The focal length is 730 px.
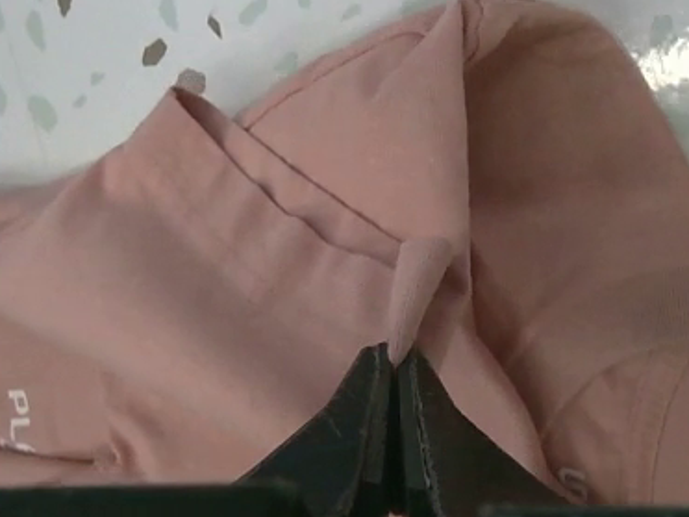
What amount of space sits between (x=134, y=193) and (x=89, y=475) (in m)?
0.149

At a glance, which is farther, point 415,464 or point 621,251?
point 621,251

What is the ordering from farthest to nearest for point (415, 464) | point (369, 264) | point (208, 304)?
point (208, 304) → point (369, 264) → point (415, 464)

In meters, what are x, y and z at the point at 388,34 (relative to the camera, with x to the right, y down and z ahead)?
(0.014, -0.072, 0.237)

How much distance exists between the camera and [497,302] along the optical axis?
0.775ft

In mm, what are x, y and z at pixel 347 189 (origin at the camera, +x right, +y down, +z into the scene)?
(1, -23, 244)

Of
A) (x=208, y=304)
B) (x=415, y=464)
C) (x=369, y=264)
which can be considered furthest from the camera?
(x=208, y=304)

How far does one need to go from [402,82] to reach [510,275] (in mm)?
70

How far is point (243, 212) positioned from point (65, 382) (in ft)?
0.489

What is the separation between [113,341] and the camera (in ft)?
0.882

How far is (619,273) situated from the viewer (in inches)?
8.51

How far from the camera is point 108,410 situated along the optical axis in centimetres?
33.6

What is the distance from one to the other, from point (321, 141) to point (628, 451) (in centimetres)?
14.2

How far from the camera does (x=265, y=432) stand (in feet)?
0.799

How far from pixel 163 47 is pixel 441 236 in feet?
0.482

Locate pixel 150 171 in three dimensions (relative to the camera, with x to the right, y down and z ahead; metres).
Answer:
(-0.071, -0.032, 0.276)

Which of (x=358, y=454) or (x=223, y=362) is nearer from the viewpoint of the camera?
(x=358, y=454)

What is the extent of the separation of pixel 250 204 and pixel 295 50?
57 millimetres

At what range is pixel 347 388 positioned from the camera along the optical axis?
0.387ft

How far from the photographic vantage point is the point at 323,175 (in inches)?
9.84

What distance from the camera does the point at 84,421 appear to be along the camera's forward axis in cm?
34.7

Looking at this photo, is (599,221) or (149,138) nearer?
(599,221)

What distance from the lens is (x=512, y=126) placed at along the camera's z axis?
0.225 metres
